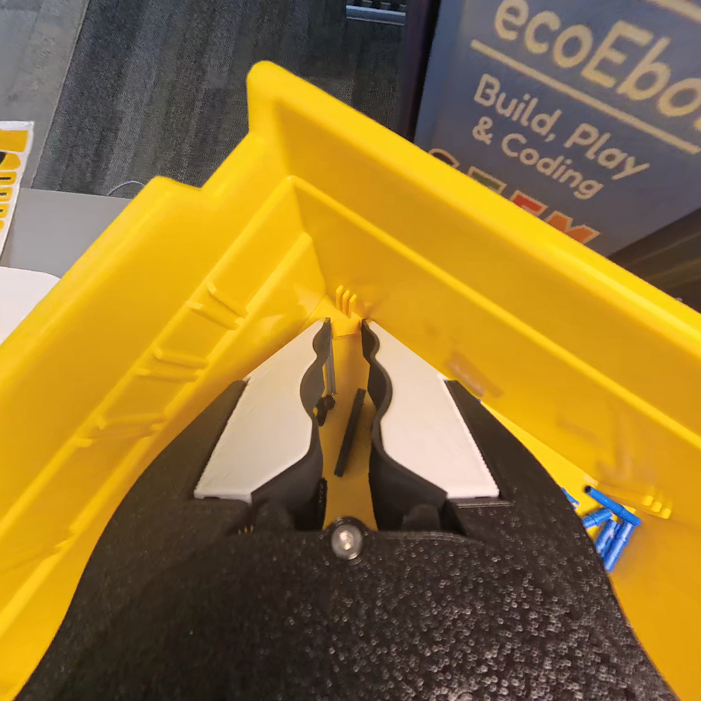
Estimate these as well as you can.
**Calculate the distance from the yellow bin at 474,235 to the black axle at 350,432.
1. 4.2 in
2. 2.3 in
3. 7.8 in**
1. 4.2 in

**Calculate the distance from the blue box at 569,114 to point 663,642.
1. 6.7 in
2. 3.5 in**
1. 6.7 in

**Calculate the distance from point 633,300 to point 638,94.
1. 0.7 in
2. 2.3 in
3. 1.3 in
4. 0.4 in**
3. 1.3 in

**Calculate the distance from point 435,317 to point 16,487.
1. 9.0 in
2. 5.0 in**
2. 5.0 in

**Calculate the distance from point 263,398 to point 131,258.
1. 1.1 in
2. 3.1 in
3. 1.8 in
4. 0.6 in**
3. 1.8 in

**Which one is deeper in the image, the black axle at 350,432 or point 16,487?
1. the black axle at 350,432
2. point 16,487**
1. the black axle at 350,432

